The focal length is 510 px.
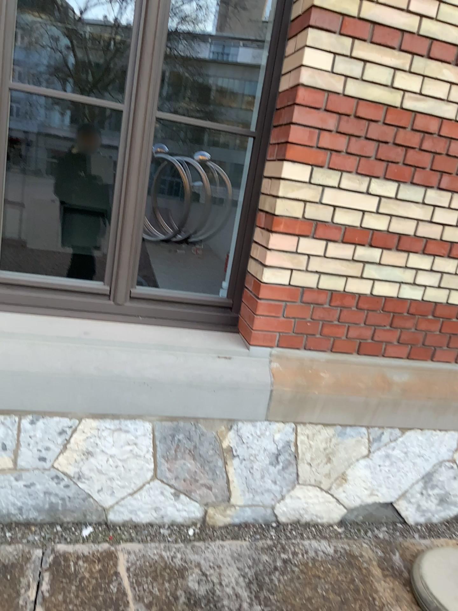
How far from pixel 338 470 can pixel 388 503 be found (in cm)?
38

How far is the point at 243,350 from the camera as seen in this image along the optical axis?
2211 mm

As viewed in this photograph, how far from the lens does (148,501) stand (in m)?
2.19

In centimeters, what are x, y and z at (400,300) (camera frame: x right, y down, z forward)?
(79, 1, 231)

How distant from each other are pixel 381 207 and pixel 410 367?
2.55 feet

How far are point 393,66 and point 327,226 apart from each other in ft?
2.21

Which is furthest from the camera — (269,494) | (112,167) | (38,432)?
(269,494)

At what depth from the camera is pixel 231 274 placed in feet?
7.84

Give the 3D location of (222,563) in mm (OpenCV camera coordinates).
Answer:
(-25, 1068, 2045)

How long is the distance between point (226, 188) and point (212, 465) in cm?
138

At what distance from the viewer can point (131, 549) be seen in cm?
204

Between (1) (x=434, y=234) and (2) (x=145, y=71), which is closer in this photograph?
(2) (x=145, y=71)

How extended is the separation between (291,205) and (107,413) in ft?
3.69

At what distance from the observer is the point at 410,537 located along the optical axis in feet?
7.88

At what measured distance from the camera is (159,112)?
2.18 m

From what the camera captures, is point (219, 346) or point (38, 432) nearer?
point (38, 432)

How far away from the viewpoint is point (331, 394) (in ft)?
7.41

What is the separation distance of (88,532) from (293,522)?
0.92 metres

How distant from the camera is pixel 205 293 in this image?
2410 mm

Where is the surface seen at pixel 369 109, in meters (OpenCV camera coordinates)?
(0.57, -0.76, 2.03)

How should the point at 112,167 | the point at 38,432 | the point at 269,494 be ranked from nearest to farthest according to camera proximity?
the point at 38,432
the point at 112,167
the point at 269,494

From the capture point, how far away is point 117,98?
6.80 feet

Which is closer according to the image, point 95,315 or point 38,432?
point 38,432
